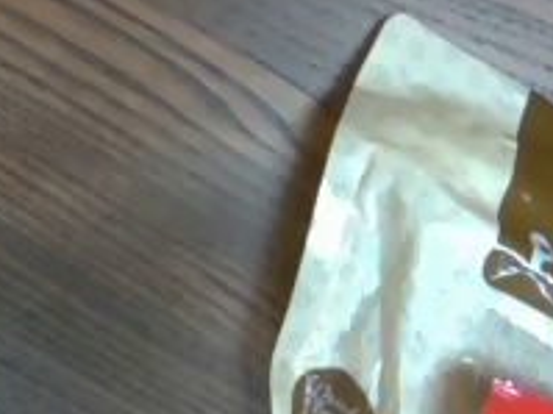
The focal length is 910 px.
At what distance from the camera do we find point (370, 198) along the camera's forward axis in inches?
8.91

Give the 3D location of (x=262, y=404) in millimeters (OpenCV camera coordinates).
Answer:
(-5, 55, 253)

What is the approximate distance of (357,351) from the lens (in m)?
0.23

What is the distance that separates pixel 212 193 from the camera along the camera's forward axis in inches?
9.67

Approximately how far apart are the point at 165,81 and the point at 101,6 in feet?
0.09

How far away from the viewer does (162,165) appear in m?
0.24

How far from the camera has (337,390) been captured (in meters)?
0.23

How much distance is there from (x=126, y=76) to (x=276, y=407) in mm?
96

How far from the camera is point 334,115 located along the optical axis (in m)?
0.25

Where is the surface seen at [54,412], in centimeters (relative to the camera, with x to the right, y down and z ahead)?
(-6.2, 5.7, 24.5)

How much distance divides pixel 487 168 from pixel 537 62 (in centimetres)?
4.1

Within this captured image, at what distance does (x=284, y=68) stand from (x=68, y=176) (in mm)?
65

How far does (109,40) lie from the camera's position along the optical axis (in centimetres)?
23.8

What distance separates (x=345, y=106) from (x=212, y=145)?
3.7cm

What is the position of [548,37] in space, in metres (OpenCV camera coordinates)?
(0.071, -0.045, 0.254)

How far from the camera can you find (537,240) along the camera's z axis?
0.23 metres

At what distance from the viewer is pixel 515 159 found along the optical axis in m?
0.24
